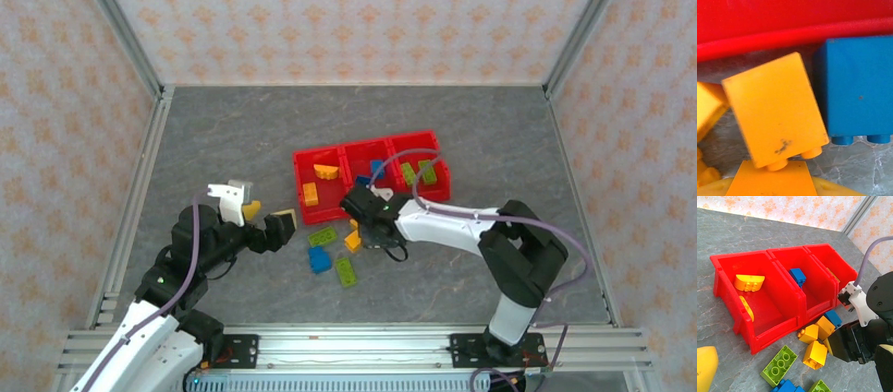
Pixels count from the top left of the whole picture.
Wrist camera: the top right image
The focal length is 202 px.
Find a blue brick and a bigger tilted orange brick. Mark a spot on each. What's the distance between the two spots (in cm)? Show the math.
Blue brick: pixel (862, 86), depth: about 7.8 cm
Bigger tilted orange brick: pixel (774, 114), depth: about 7.9 cm
Gap in the image plane: about 3.6 cm
Depth gap = 7.9 - 7.8 = 0.1 cm
Straight-line distance = sqrt(gap in the image plane^2 + depth gap^2) = sqrt(3.6^2 + 0.1^2) = 3.6 cm
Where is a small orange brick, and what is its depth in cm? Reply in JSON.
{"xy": [771, 189], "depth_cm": 7.0}
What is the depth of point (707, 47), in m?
0.072
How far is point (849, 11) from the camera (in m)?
0.069
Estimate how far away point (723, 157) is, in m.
0.114
